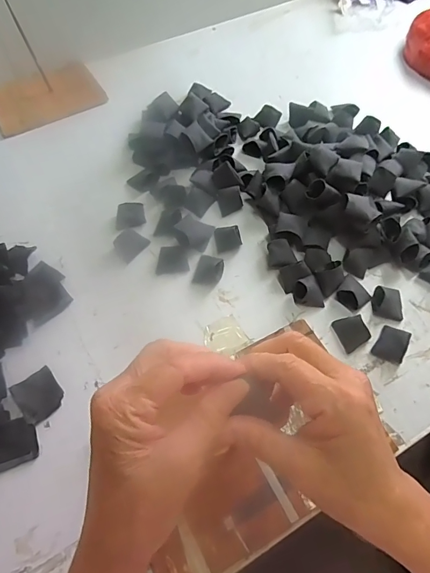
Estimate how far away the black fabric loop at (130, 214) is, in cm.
58.4
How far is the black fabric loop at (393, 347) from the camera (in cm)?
48.5
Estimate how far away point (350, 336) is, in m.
0.483
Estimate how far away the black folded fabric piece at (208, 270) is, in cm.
53.3
